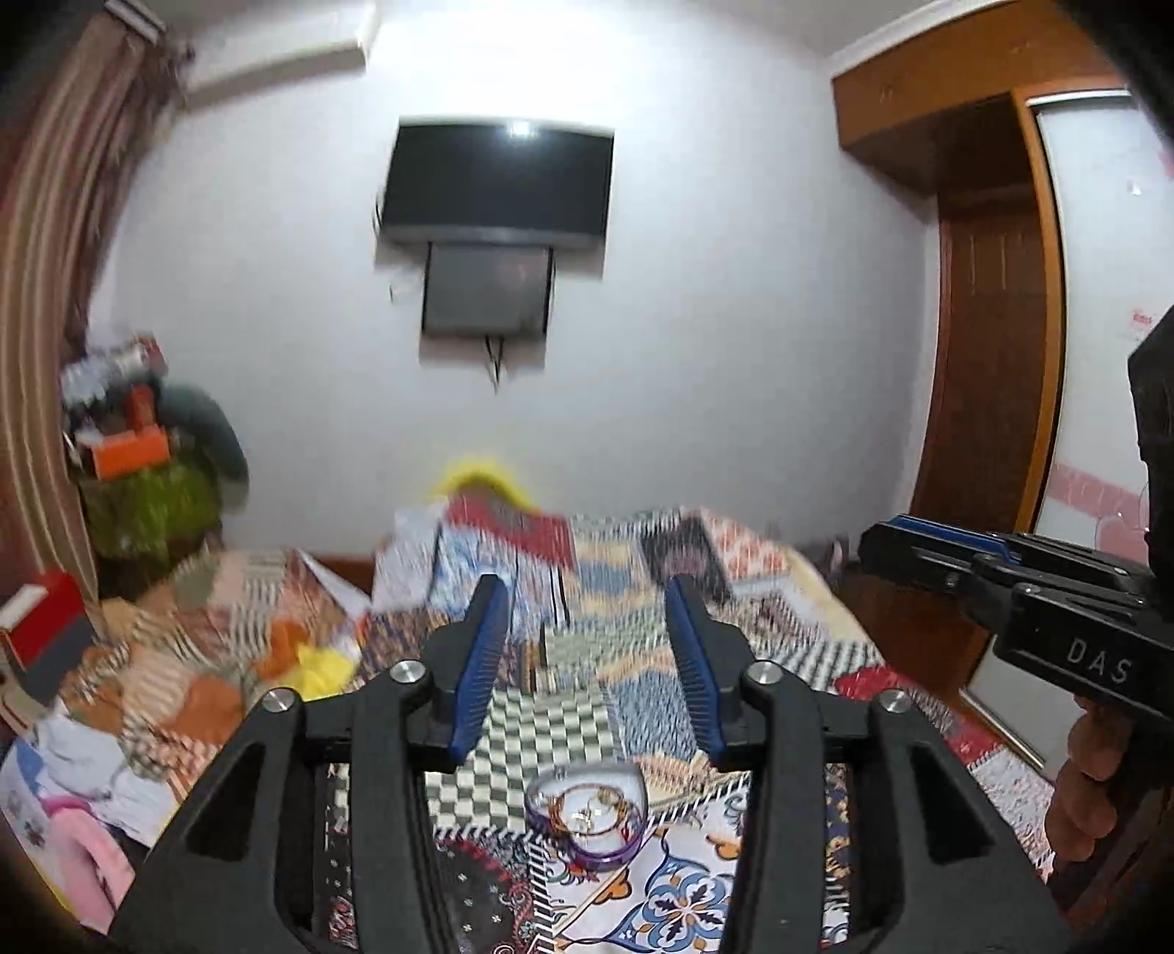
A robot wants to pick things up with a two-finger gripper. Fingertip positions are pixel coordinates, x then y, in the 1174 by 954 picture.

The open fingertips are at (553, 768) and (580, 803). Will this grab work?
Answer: Yes

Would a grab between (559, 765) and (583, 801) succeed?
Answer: Yes

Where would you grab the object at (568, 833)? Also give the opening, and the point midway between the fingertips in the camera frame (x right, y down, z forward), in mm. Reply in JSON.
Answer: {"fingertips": [[553, 764], [586, 801]], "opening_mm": 55, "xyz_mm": [-15, 258, 311]}

